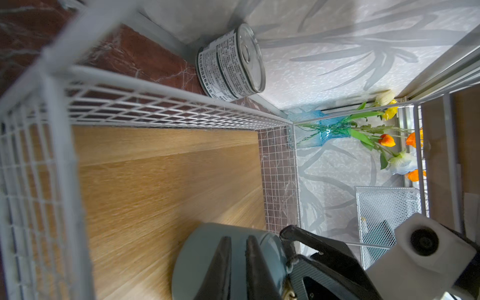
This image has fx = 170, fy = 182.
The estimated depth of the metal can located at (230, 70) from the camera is 18.8 cm.
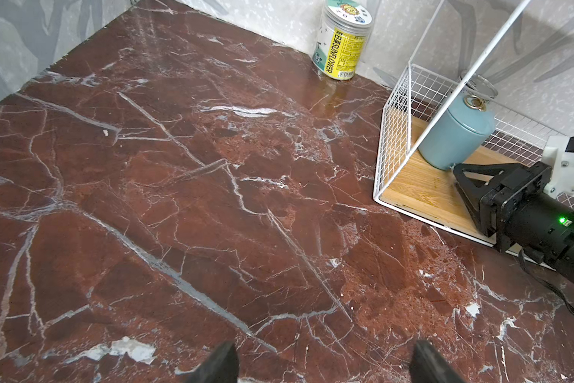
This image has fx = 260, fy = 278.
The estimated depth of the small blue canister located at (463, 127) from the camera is 32.7 cm.
